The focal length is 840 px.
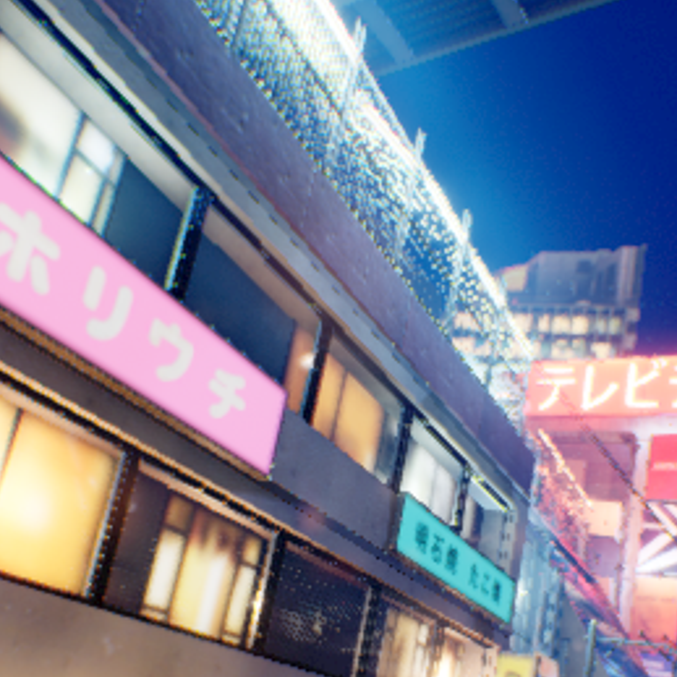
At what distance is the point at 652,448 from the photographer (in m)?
50.0

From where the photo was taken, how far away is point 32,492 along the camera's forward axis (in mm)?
7855

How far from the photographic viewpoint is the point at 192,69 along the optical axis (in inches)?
371

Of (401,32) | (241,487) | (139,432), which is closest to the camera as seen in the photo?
(139,432)

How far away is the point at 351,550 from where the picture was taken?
11484mm

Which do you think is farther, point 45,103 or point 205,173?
point 205,173

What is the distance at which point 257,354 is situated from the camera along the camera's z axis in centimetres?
1110

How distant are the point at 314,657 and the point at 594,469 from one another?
43893mm

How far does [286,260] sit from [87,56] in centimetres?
317

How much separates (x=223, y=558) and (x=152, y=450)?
2.30 metres

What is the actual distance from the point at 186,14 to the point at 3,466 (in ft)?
16.0

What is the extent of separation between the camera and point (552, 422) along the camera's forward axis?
55.1m

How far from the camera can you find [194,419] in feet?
28.6

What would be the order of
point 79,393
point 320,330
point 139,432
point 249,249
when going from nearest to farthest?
point 79,393
point 139,432
point 249,249
point 320,330

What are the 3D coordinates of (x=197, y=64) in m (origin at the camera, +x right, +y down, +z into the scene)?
(-1.38, -2.63, 9.51)

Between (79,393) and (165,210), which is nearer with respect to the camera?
(79,393)

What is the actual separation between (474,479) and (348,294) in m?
6.12

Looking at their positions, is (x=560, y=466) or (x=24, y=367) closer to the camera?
(x=24, y=367)

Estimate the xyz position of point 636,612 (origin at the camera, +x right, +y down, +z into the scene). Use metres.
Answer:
(17.37, 15.92, 45.30)

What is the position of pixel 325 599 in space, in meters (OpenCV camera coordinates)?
(-0.20, 3.93, 12.01)

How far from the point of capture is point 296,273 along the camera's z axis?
1088 cm

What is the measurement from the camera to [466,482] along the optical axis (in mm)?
15526

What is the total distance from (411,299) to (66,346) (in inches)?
278
